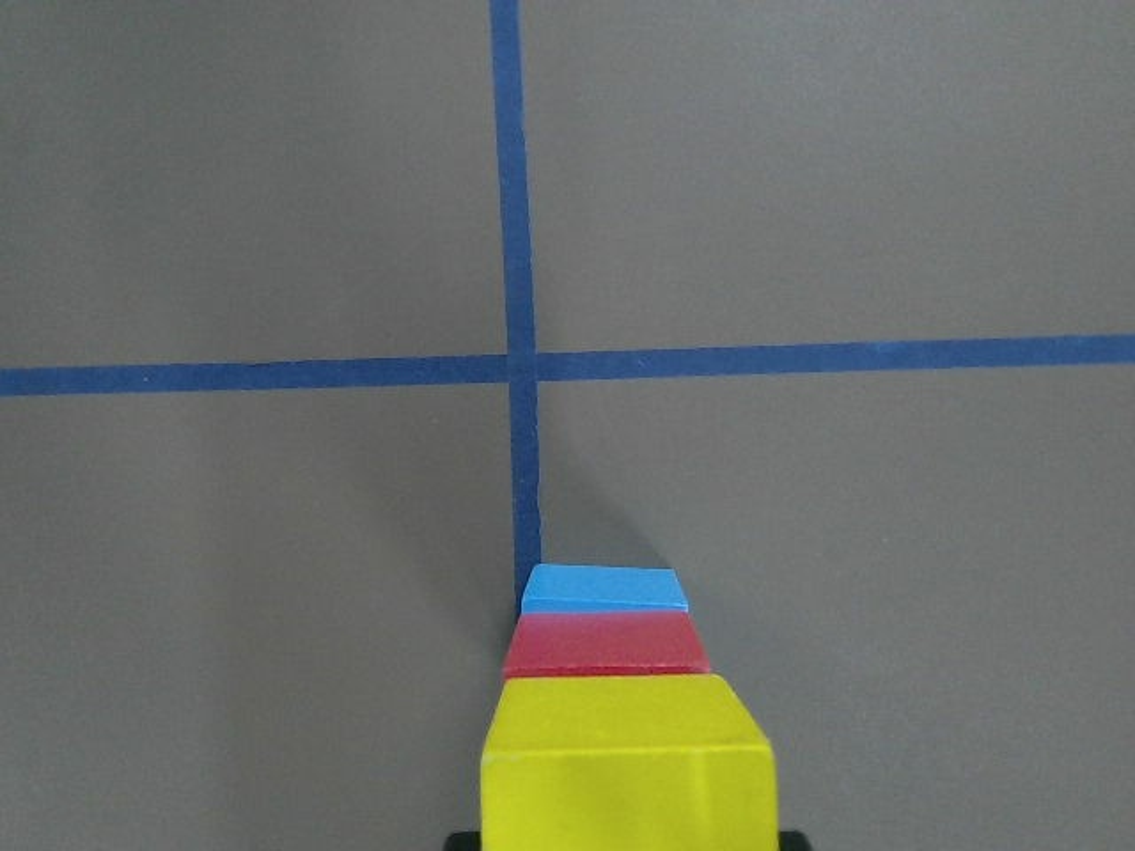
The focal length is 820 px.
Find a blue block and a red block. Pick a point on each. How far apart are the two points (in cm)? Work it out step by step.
Blue block: pixel (557, 585), depth: about 26.6 cm
Red block: pixel (596, 642), depth: about 21.8 cm
Difference in the image plane: about 1.2 cm
Depth difference = 26.6 - 21.8 = 4.8 cm
Straight-line distance = sqrt(difference in the image plane^2 + depth difference^2) = sqrt(1.2^2 + 4.8^2) = 4.9 cm
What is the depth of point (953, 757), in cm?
29.5
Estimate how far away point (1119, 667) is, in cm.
29.1
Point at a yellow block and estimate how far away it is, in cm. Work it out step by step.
Position in the image: (596, 763)
Opposite edges: (483, 763), (774, 763)
Size in pixels = 774 - 483 = 291 px
Physical size: about 5.0 cm
Depth = focal length * physical size / size in pixels = 820 * 5.0 / 291 = 14.1 cm
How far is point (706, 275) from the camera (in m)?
0.289
